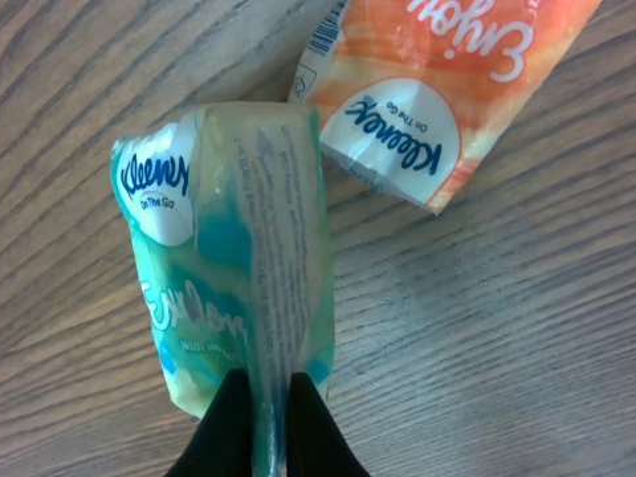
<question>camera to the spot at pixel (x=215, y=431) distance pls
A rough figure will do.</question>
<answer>approximately 0.07 m</answer>
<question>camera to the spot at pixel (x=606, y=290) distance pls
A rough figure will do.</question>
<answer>approximately 0.16 m</answer>
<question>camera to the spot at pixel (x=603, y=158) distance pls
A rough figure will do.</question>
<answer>approximately 0.14 m</answer>
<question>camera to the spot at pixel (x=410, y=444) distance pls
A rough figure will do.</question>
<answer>approximately 0.20 m</answer>
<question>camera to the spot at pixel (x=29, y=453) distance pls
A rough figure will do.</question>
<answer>approximately 0.22 m</answer>
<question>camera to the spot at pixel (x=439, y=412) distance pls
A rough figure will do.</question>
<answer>approximately 0.19 m</answer>
